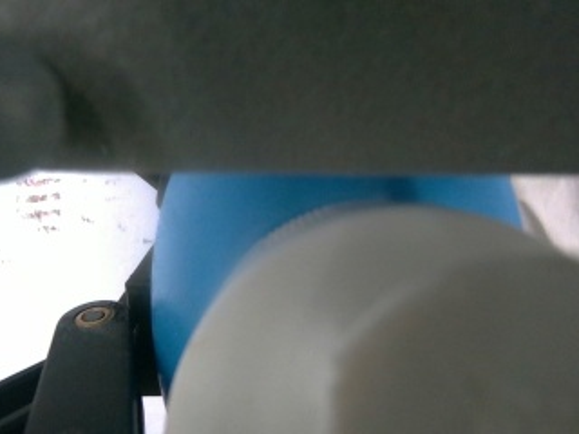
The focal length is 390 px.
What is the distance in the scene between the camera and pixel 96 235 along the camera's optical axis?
0.27m

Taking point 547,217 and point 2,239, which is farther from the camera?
point 547,217

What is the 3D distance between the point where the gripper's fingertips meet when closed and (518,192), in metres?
0.31

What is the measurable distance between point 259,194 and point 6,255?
27.3 cm

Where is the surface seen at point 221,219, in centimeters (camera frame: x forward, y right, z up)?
(7.4, -1.3, -0.1)

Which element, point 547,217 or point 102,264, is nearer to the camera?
point 102,264

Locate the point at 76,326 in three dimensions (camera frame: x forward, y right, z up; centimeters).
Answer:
(8.2, -4.6, -2.4)

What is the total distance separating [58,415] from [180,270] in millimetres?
31

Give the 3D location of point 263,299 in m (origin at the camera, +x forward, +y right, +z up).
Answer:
(0.062, -0.004, -0.013)

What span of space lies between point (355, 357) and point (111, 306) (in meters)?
0.06

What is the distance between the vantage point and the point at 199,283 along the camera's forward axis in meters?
0.07

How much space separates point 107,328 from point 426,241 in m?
0.07

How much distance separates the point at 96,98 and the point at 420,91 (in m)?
0.04

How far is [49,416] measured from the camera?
0.194ft

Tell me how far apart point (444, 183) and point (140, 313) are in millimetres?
71

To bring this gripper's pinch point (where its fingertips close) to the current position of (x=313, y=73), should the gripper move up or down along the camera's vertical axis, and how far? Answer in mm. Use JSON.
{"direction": "up", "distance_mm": 24}

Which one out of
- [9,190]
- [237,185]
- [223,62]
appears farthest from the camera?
[9,190]

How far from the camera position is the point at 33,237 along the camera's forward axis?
26.4cm

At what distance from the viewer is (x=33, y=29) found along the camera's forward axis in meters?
0.04

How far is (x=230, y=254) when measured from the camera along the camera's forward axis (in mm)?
73

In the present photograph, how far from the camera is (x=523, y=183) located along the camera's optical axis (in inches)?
13.91

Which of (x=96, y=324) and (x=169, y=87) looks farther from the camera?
(x=96, y=324)

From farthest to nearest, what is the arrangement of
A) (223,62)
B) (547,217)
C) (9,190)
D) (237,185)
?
(547,217), (9,190), (237,185), (223,62)

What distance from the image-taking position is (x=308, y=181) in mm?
71

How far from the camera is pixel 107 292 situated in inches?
10.86

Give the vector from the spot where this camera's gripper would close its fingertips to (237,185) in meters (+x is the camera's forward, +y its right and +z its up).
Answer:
(-0.040, -0.013, 0.014)

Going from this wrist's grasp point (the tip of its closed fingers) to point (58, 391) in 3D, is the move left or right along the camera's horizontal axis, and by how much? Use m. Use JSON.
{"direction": "left", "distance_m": 0.042}
